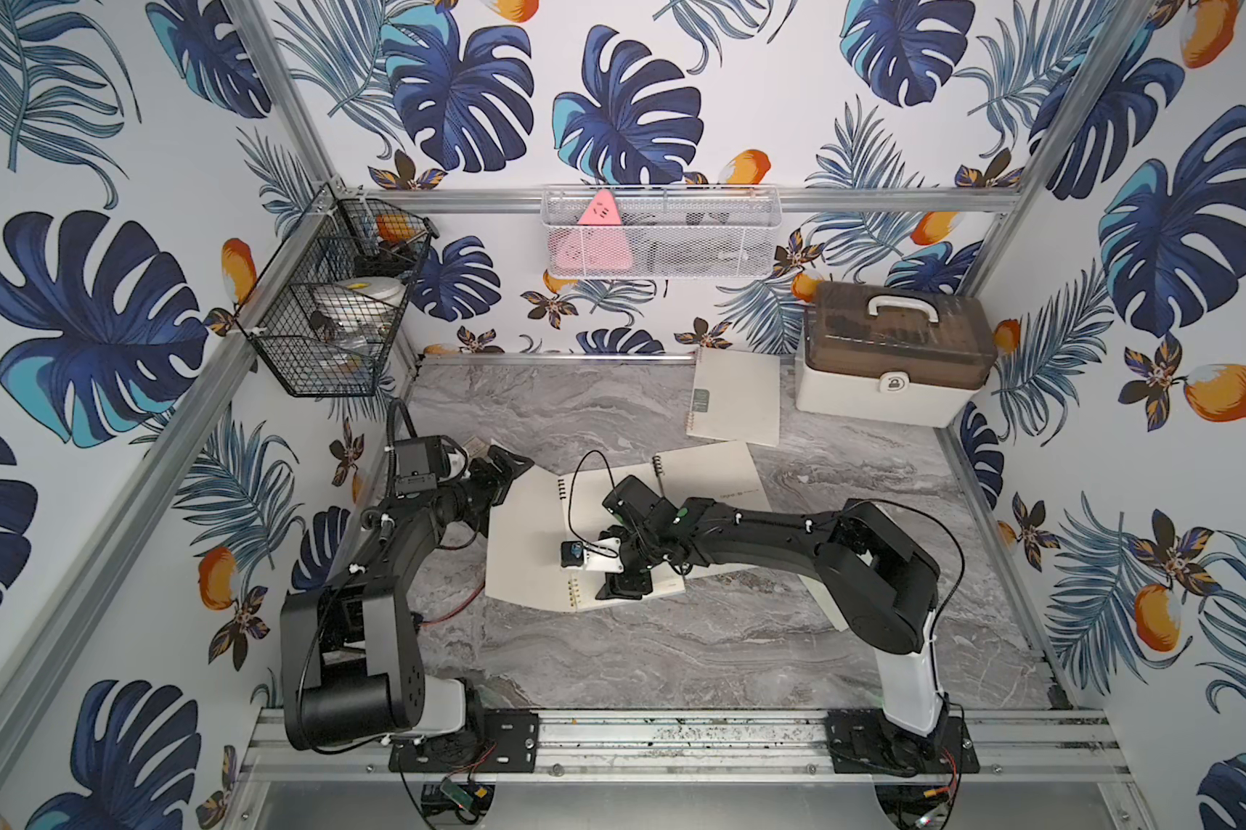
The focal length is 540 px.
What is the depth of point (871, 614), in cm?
49.9
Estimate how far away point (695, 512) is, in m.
0.68
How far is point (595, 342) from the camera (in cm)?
125.9
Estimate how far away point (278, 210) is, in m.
0.83
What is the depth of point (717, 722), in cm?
78.3
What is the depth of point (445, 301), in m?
1.16
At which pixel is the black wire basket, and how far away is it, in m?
(327, 315), 0.831 m
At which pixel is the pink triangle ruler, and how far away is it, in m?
(600, 243), 0.887 m
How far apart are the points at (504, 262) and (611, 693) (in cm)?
80.7
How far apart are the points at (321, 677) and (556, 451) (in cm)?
67.0
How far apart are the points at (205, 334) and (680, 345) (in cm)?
86.1
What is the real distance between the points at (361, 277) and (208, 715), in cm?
65.8
